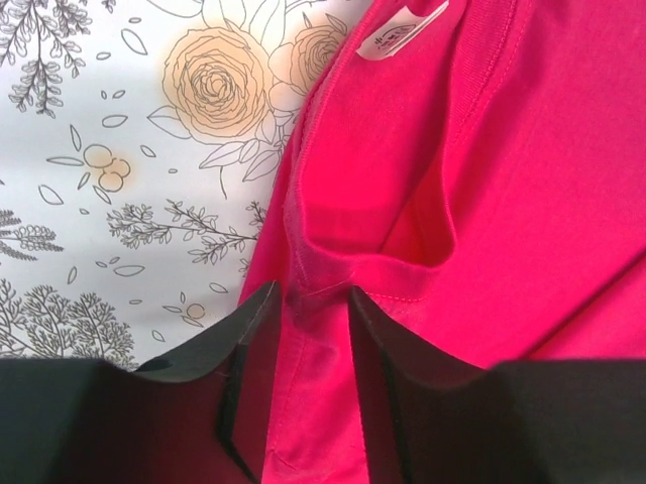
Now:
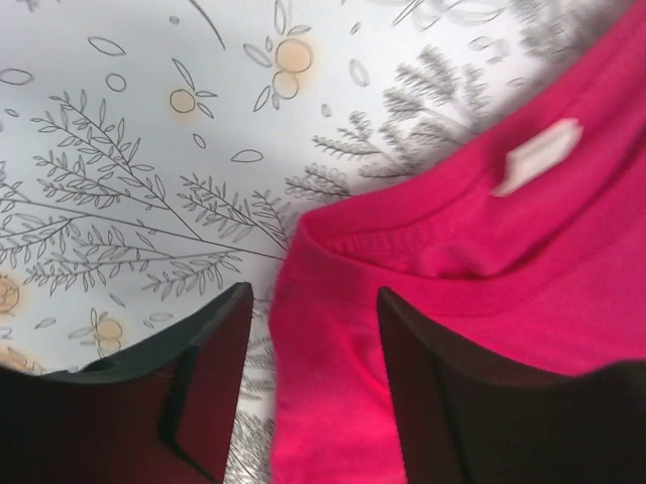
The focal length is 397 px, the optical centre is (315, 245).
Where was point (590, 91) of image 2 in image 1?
out of view
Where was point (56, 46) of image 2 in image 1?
out of view
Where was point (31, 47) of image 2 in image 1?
out of view
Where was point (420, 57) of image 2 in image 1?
out of view
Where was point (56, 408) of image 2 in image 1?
on the gripper
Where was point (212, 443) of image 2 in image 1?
on the gripper
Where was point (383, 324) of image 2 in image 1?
on the gripper
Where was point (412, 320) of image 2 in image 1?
on the gripper
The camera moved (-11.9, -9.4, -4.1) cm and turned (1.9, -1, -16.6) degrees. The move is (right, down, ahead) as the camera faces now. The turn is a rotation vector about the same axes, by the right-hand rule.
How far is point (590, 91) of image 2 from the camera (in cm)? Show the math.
In image 1: out of view, so can't triangulate
Estimated depth ≈ 14.9 cm
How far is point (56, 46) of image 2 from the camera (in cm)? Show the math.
In image 1: out of view, so can't triangulate
Estimated depth ≈ 12.9 cm
